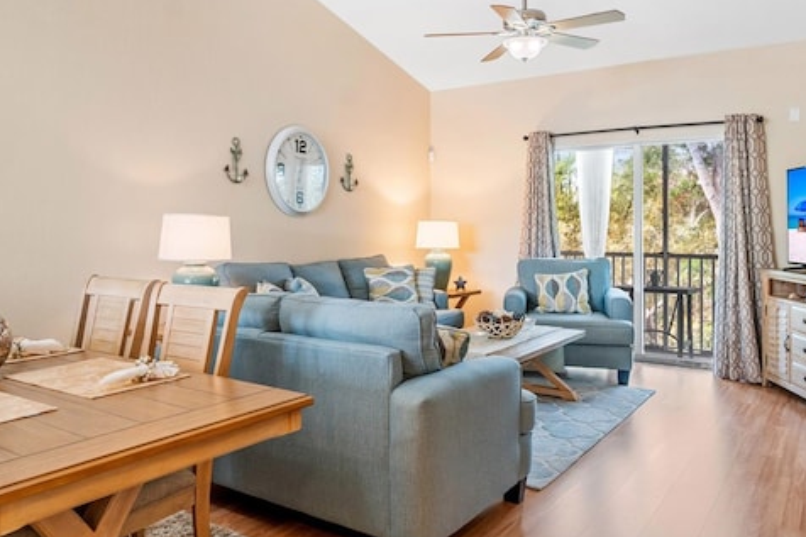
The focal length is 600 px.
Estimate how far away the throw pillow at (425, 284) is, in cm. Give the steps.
Opposite edges: (425, 267), (425, 303)
True size ≈ 31.7 cm
Size in the image = 303 - 267 = 36 px
Distance = focal length × true size / size in the image = 600 × 31.7 / 36 = 528.3 cm
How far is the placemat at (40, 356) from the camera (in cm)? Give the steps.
Opposite edges: (7, 360), (82, 350)
True size ≈ 27.3 cm
Size in the image = √((82 - 7)² + (360 - 350)²) = 76 px
Distance = focal length × true size / size in the image = 600 × 27.3 / 76 = 215.5 cm
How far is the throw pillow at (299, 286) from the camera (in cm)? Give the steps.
Opposite edges: (284, 287), (318, 292)
True size ≈ 24.0 cm
Size in the image = √((318 - 284)² + (292 - 287)²) = 34 px
Distance = focal length × true size / size in the image = 600 × 24.0 / 34 = 423.5 cm
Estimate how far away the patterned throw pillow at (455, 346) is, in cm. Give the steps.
Opposite edges: (446, 325), (446, 367)
True size ≈ 16.6 cm
Size in the image = 367 - 325 = 42 px
Distance = focal length × true size / size in the image = 600 × 16.6 / 42 = 237.1 cm
